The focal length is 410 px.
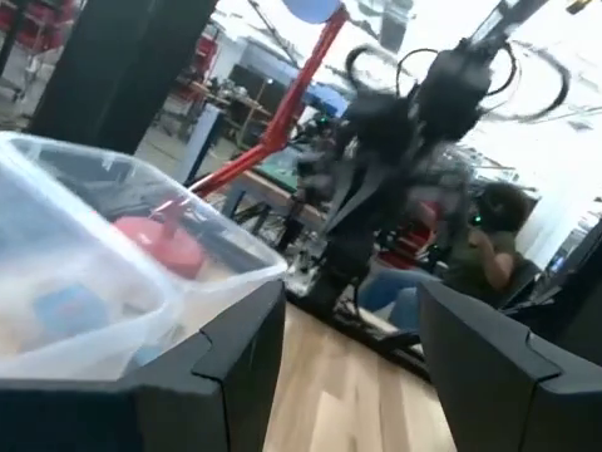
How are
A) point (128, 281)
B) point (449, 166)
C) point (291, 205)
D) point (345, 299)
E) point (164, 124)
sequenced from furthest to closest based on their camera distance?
point (164, 124) → point (291, 205) → point (345, 299) → point (449, 166) → point (128, 281)

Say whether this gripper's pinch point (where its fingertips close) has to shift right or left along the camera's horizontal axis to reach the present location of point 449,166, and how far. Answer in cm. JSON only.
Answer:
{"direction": "right", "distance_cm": 11.7}

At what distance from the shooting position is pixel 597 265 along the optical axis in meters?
0.632

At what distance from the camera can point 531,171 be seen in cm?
479.3

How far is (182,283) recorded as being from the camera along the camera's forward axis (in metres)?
0.280

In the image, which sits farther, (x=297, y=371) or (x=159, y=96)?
(x=159, y=96)

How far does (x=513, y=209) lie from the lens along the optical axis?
192.2cm

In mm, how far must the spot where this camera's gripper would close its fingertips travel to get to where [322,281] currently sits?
639

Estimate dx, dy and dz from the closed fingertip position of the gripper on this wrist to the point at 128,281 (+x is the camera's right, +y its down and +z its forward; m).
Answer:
(-0.130, 0.017, 0.166)

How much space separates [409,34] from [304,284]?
4.902 m

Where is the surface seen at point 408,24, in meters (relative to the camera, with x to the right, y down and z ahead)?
(1.287, -2.412, 4.811)

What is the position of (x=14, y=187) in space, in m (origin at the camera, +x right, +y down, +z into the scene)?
(-0.217, -0.029, 0.316)

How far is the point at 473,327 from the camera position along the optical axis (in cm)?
7.6

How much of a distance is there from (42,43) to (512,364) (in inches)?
198.12

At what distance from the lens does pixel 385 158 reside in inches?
14.38

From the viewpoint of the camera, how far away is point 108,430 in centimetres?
3.6

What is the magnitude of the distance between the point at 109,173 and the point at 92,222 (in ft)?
0.649

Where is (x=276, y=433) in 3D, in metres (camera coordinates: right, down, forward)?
(-0.025, 0.212, 0.412)

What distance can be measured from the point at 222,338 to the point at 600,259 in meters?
0.750

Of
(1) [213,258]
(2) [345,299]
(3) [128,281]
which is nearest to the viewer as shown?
(3) [128,281]

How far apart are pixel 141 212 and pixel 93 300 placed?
203 mm

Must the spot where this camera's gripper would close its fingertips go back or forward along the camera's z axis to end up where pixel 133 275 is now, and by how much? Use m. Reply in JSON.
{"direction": "forward", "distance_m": 0.162}

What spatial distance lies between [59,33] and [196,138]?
74.75 inches

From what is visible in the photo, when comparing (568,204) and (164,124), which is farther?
(164,124)

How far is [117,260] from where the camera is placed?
10.91 inches

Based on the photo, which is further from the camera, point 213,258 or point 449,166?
point 213,258

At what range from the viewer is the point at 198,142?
3.524 meters
